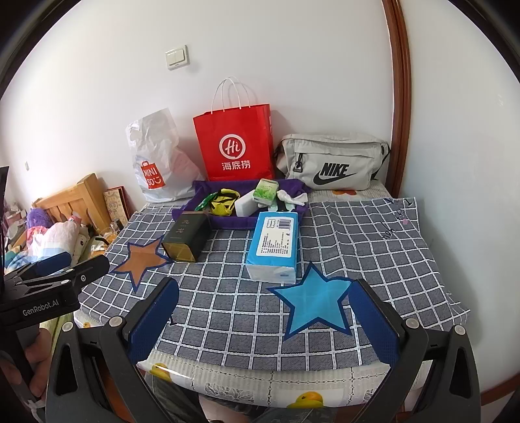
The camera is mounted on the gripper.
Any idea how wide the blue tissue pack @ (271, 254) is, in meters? 0.090
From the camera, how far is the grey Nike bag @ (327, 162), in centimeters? 58.1
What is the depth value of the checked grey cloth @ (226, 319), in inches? 12.7
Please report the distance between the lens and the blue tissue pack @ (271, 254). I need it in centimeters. 36.2
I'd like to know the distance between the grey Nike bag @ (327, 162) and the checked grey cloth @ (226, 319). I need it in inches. 20.2
